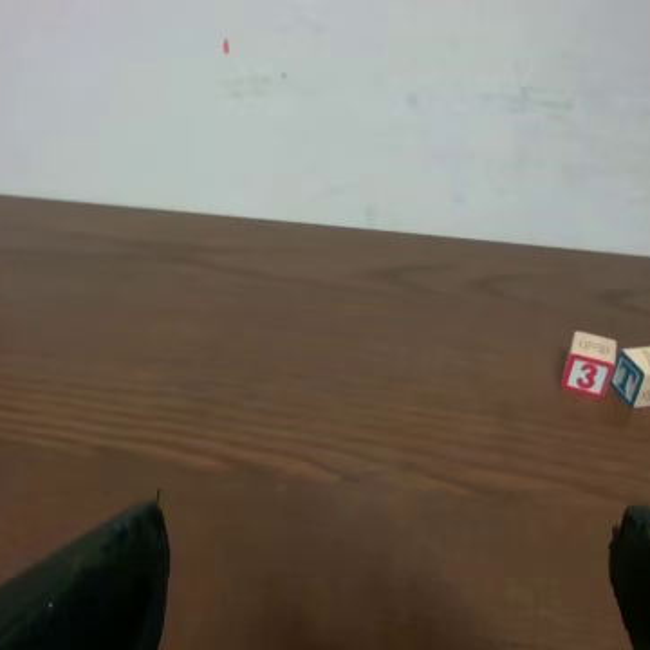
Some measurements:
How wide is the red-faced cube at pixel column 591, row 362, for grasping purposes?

roughly 29 mm

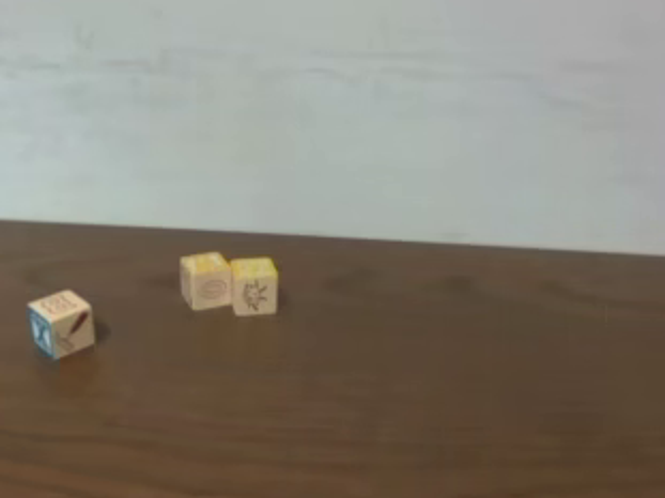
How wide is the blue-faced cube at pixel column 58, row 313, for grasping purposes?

roughly 38 mm

